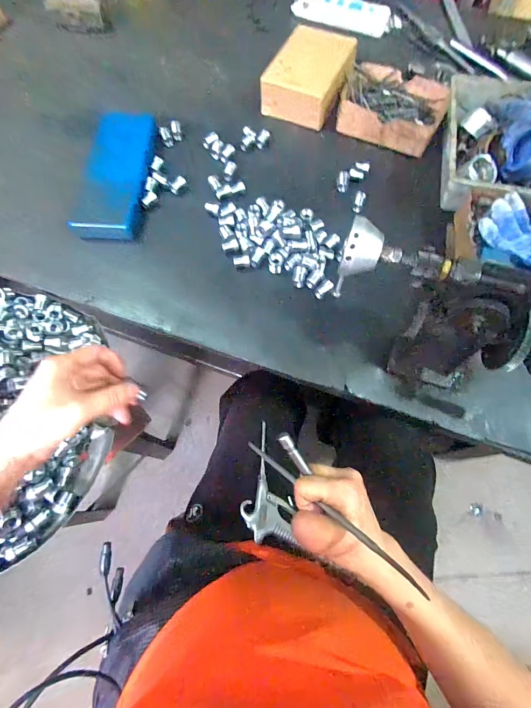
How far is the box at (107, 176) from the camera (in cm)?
53.4
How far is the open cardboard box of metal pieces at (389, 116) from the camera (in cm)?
58.1
